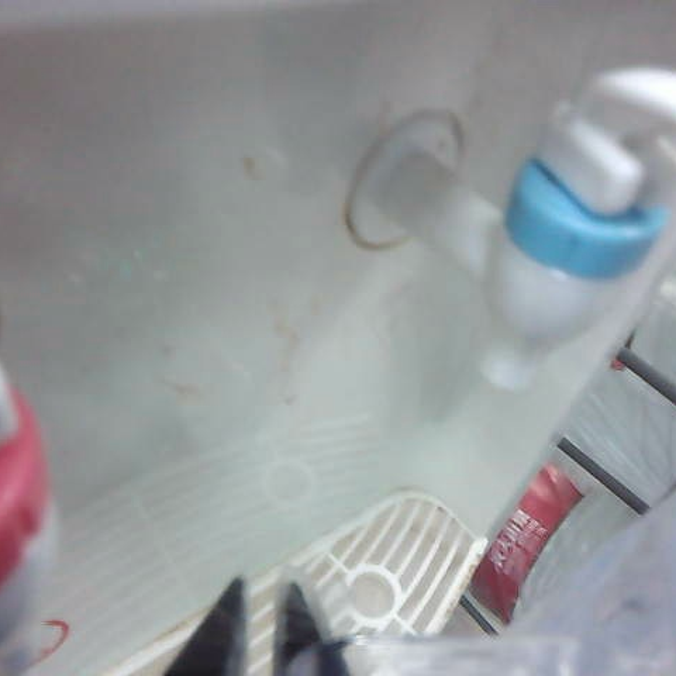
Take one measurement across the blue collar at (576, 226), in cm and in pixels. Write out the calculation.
True span: about 2.3 cm
Edges: (508, 198), (644, 254)
Span in the image = sqrt((644 - 508)^2 + (254 - 198)^2) = 147 px
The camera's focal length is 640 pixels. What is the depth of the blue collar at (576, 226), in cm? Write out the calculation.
Distance = focal length * true span / span in the image = 640 * 2.3 / 147 = 10.0 cm
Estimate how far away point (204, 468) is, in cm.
16.6
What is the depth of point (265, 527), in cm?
21.4
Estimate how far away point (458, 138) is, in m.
0.14
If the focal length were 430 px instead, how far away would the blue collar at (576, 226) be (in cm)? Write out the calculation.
Distance = focal length * true span / span in the image = 430 * 2.3 / 147 = 6.7 cm
